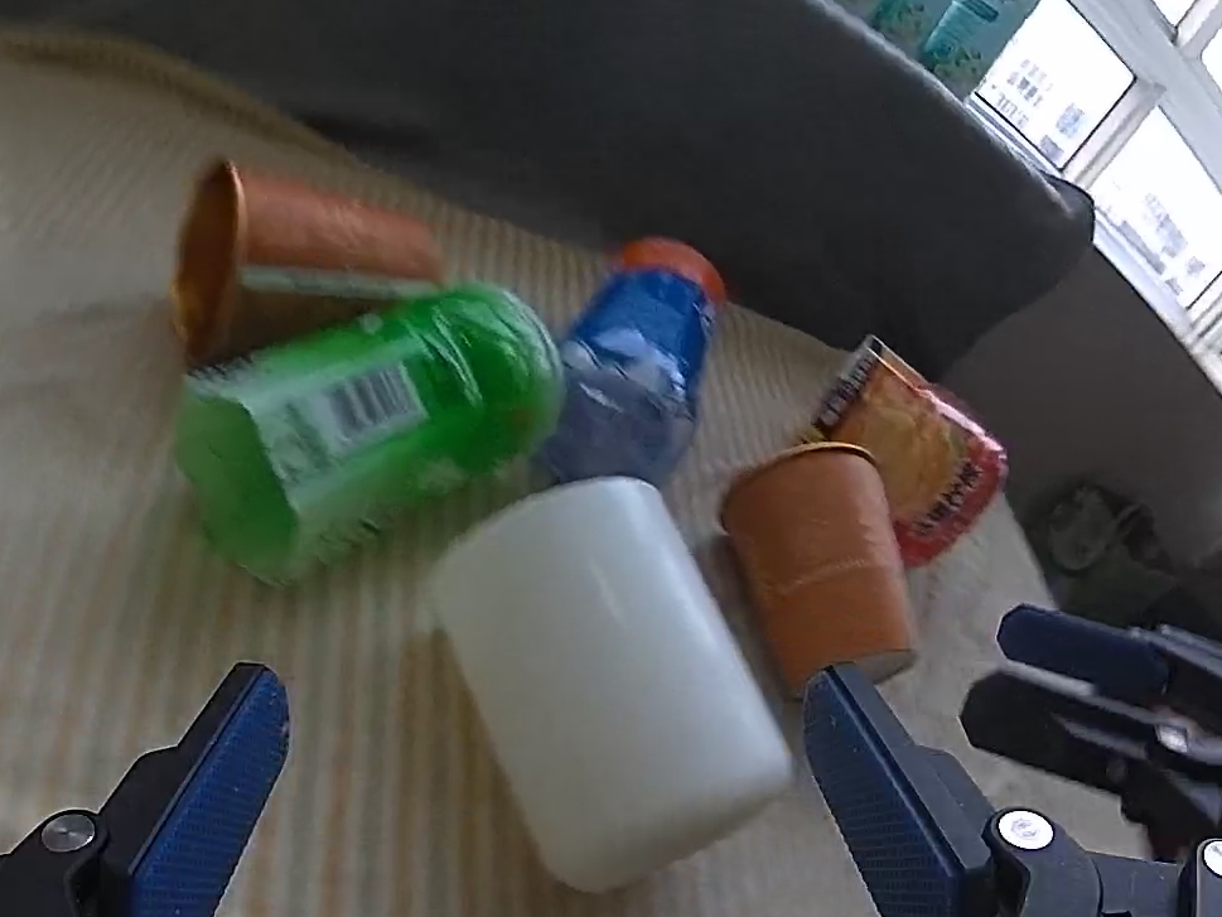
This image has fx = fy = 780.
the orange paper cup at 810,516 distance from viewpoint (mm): 280
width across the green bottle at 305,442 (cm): 5.7
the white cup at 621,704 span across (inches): 2.7
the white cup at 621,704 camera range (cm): 17.8
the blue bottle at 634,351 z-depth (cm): 28.0
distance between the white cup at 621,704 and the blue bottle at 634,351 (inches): 5.6
